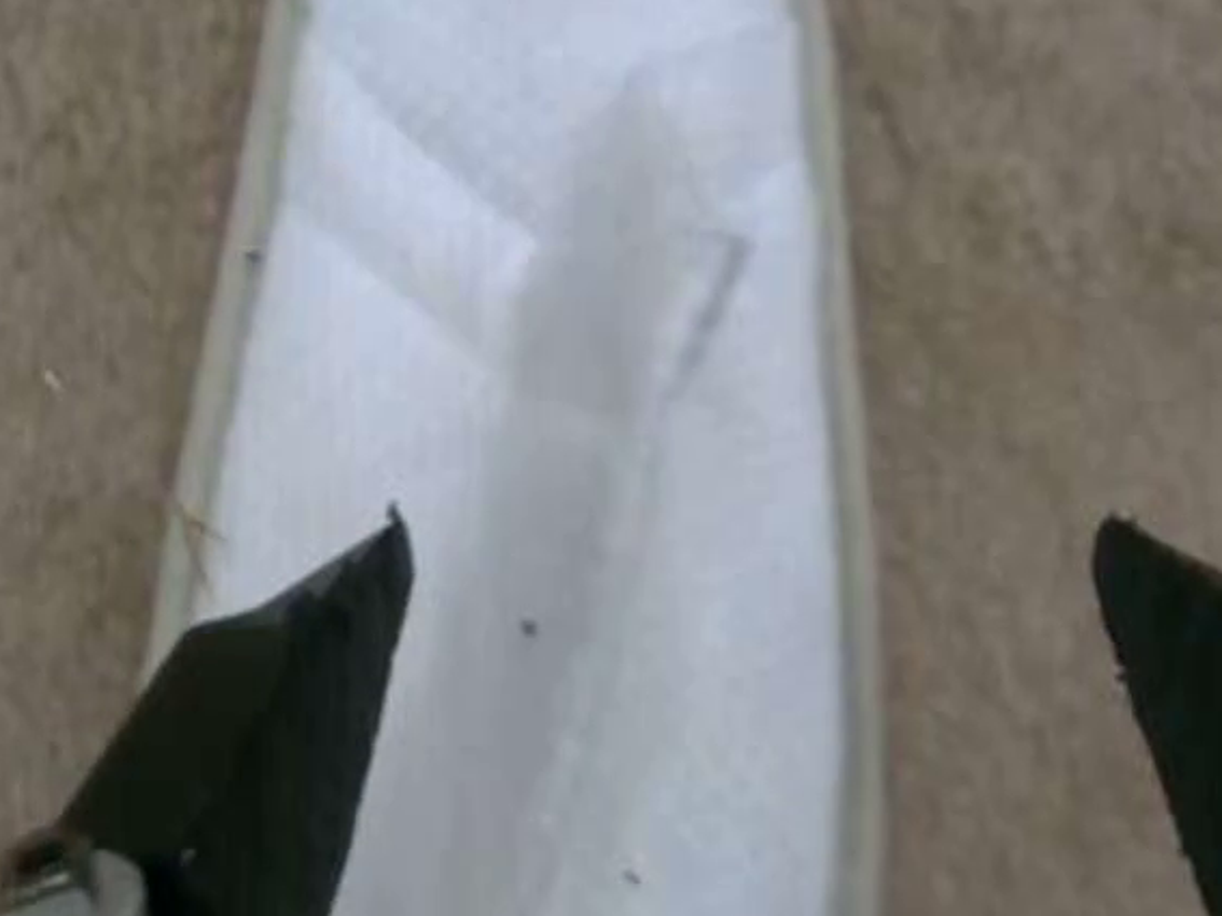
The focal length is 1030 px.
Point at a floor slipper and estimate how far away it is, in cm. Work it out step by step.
Position in the image: (561, 526)
Endpoints: (161, 573), (862, 521)
Span in the image = sqrt((862 - 161)**2 + (573 - 521)**2) = 703 px
Physical span ~ 11.1 cm
Distance = focal length * physical span / span in the image = 1030 * 11.1 / 703 = 16.3 cm
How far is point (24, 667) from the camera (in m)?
0.155
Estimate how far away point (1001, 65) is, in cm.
18.5
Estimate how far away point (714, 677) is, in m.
0.163
